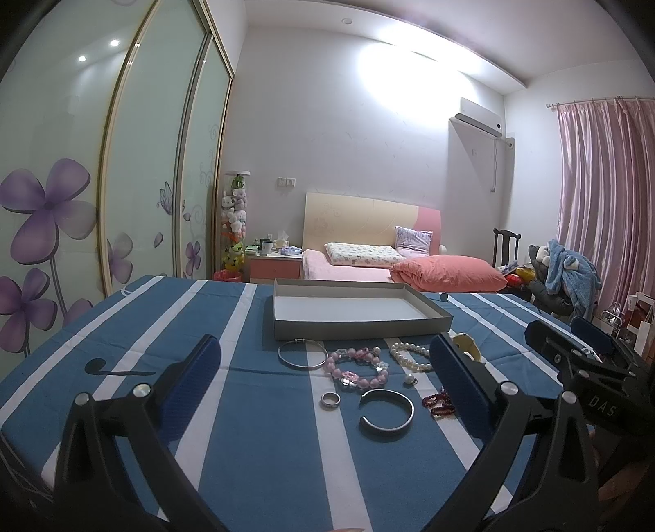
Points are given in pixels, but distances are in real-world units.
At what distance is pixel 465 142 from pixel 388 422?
323.0 centimetres

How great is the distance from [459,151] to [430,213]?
3.037 feet

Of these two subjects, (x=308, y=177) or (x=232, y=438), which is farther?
(x=308, y=177)

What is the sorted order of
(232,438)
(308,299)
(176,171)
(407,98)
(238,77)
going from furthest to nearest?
(407,98) > (238,77) > (176,171) > (308,299) > (232,438)

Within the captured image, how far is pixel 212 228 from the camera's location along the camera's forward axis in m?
2.222

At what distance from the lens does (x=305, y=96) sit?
211.0 cm

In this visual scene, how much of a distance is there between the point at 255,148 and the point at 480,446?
2546 millimetres

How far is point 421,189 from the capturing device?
2510 millimetres

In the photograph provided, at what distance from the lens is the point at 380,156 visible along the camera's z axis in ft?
7.773

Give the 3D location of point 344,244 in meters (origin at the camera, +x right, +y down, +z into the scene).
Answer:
(0.162, -0.206, 2.335)

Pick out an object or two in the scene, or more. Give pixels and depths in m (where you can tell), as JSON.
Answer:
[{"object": "pearl bracelet", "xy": [409, 357]}, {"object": "pink pillow", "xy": [446, 275], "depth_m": 1.367}, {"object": "thin silver bangle", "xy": [301, 354]}, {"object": "dark red bead strand", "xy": [439, 402]}, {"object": "grey shallow tray", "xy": [360, 327], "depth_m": 0.387}, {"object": "pink bead bracelet", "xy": [355, 368]}]

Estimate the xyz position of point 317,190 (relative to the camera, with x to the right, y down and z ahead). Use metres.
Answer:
(-0.096, -0.741, 2.361)

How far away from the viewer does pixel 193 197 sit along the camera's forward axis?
5.444 feet

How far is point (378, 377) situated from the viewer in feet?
0.954

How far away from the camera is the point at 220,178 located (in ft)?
7.086

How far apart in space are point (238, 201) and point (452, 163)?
2365 millimetres

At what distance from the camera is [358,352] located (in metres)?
0.341

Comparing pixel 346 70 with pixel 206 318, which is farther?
pixel 346 70
